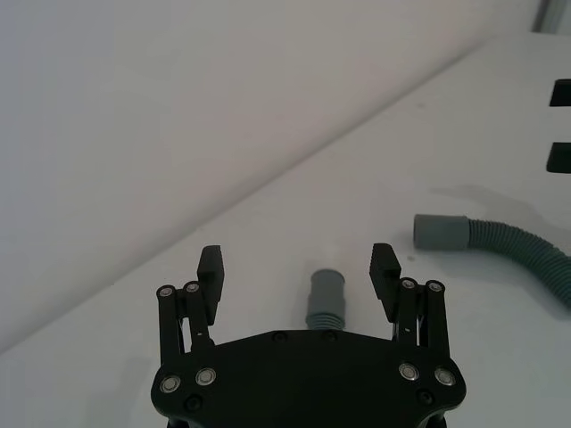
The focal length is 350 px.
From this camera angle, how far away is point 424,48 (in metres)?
0.523

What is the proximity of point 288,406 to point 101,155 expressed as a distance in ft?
0.719

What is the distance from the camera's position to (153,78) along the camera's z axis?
0.809ft

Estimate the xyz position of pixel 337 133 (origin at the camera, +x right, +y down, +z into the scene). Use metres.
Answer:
(0.068, -0.106, 0.452)

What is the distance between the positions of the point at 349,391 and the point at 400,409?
13mm

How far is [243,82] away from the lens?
30.8 cm

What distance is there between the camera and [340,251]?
27.7cm

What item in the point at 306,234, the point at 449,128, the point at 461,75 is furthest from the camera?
the point at 461,75

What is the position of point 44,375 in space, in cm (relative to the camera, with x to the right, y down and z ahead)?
(-14.2, 9.5, 20.5)

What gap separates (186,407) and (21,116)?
0.196 meters

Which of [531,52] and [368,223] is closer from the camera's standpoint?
[368,223]

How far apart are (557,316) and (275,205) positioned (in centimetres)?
22.7

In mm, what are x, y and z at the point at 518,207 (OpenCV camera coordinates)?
(220, -8, 326)

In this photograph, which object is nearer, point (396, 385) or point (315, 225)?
point (396, 385)

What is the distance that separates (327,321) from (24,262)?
0.202 meters

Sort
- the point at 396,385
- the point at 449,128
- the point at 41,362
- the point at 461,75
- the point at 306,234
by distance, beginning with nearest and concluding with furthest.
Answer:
the point at 396,385 < the point at 41,362 < the point at 306,234 < the point at 449,128 < the point at 461,75

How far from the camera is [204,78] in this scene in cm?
27.8

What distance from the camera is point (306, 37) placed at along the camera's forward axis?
0.344m

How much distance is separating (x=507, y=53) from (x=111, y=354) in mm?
826

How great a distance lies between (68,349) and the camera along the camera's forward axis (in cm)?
21.7

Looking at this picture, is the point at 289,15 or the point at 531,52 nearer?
the point at 289,15

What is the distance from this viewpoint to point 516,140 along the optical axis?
42.6cm

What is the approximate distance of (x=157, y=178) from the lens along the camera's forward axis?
28.2 centimetres
